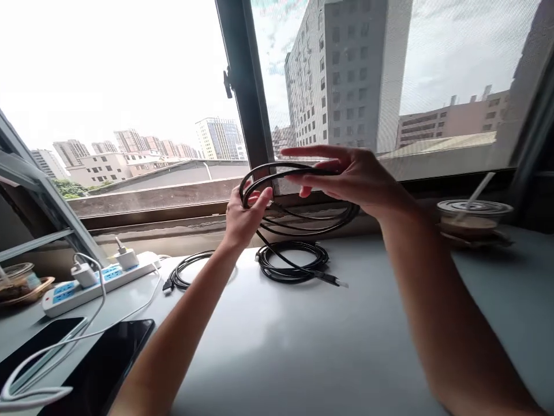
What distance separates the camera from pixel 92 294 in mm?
331

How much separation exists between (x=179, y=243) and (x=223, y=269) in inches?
15.57

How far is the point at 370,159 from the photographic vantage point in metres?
0.183

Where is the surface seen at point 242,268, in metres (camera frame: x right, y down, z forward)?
(-0.087, 0.196, 0.432)

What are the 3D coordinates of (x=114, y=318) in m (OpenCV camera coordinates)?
(-0.318, 0.289, 0.310)

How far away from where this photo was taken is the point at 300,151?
20.0 centimetres

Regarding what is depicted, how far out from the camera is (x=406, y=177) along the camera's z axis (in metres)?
1.378

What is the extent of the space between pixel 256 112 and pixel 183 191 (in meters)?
0.349

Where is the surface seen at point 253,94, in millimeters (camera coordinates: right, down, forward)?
(-57, -352, 423)

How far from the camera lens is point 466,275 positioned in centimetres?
44.4

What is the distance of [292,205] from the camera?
567 millimetres

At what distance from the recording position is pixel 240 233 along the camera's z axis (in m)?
0.226

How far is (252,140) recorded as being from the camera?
450 millimetres

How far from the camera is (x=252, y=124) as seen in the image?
44.0cm
